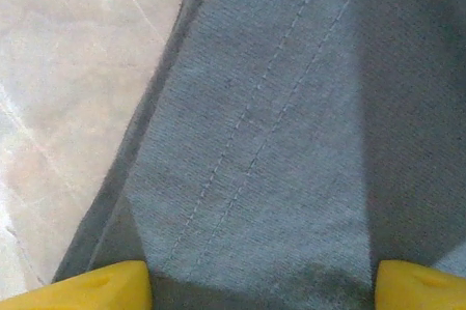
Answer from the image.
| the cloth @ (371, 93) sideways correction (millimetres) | 22 right |
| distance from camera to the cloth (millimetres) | 82 |
